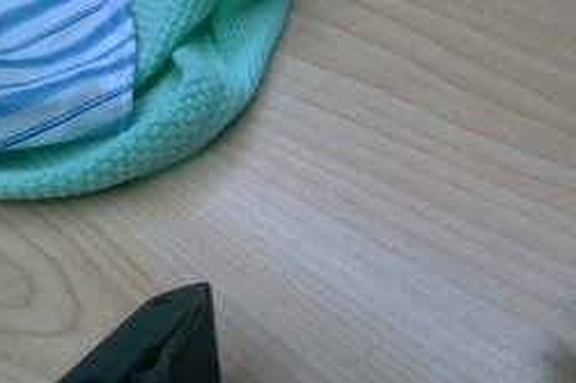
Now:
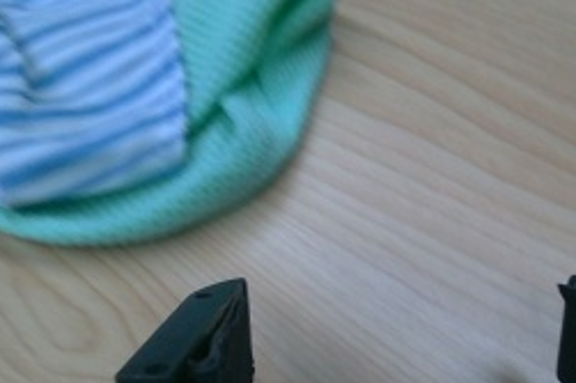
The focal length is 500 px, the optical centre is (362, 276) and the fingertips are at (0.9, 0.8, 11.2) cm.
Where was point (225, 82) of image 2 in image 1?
[176, 34]
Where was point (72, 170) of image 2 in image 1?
[9, 122]
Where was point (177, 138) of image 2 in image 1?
[125, 91]
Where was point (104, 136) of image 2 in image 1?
[45, 87]
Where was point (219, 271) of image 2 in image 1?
[170, 226]
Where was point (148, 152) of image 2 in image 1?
[93, 105]
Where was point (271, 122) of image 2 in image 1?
[225, 75]
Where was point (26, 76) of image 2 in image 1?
out of view
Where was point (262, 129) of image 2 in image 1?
[215, 81]
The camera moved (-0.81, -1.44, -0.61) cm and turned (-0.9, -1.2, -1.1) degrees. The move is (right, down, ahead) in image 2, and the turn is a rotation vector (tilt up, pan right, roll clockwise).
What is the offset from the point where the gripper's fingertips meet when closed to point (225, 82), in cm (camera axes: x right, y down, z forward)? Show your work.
Same point in image 1: (176, 34)
Lens distortion: small
With the camera's turn undone = (176, 34) rotated by (0.9, 1.2, 1.1) degrees = (191, 23)
Disparity in y = 23 - 82 = -59 px
Pixels from centre = 23 - 276 = -253 px
Depth = (focal length × move down - pixels from centre × move ahead) / disparity = (500 × (-1.44) - (-253) × (-0.61)) / (-59) = (-720 - 154.33) / (-59) = -874.33 / (-59) = 14.8 cm
Right of the camera = (x - centre x) × depth / focal length = (225 - 362) × 14.8 / 500 = -4.1 cm
Down from the camera = (y - centre y) × depth / focal length = (82 - 276) × 14.8 / 500 = -5.7 cm
Offset = (right, down, depth) - fingertips = (-4.1, -5.7, 14.8) - (0.9, 0.8, 11.2) = (-5.0, -6.5, 3.6) cm
Is that point where the fingertips would close? no
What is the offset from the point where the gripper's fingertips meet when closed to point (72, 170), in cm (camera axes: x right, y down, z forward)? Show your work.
Same point in image 1: (9, 122)
Lens distortion: small
With the camera's turn undone = (9, 122) rotated by (0.9, 1.2, 1.1) degrees = (26, 109)
Disparity in y = 109 - 170 = -61 px
Pixels from centre = 109 - 276 = -167 px
Depth = (focal length × move down - pixels from centre × move ahead) / disparity = (500 × (-1.44) - (-167) × (-0.61)) / (-61) = (-720 - 101.87) / (-61) = -821.87 / (-61) = 13.5 cm
Right of the camera = (x - centre x) × depth / focal length = (72 - 362) × 13.5 / 500 = -7.8 cm
Down from the camera = (y - centre y) × depth / focal length = (170 - 276) × 13.5 / 500 = -2.9 cm
Offset = (right, down, depth) - fingertips = (-7.8, -2.9, 13.5) - (0.9, 0.8, 11.2) = (-8.7, -3.7, 2.3) cm
Is that point where the fingertips would close? no
